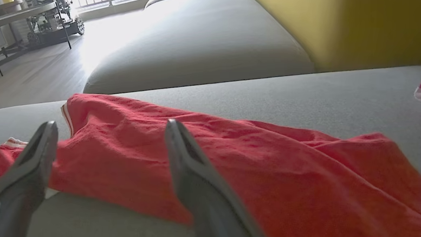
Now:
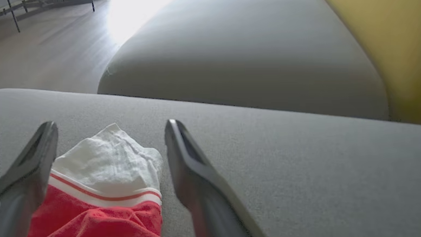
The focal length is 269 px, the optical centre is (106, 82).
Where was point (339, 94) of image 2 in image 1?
[270, 65]
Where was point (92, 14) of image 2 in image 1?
[70, 51]
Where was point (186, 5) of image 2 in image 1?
[148, 25]
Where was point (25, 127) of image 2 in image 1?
[26, 122]
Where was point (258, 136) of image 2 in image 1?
[205, 92]
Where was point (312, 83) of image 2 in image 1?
[249, 61]
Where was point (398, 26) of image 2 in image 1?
[305, 9]
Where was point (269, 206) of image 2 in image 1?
hidden
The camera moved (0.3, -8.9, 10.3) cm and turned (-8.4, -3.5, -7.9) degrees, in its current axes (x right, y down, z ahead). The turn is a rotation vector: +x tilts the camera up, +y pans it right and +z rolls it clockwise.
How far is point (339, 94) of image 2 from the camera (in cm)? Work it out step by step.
In image 1: (270, 65)
Lens distortion: too large to triangulate
Depth by eye ~ 44.7 cm
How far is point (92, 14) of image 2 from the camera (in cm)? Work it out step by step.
In image 1: (70, 51)
Lens distortion: small
With the camera's turn undone = (70, 51) rotated by (8.4, 3.5, 7.9) degrees = (93, 7)
Parallax in y = 7 - 14 = -7 px, too small to triangulate
Depth by eye ~ 223.9 cm
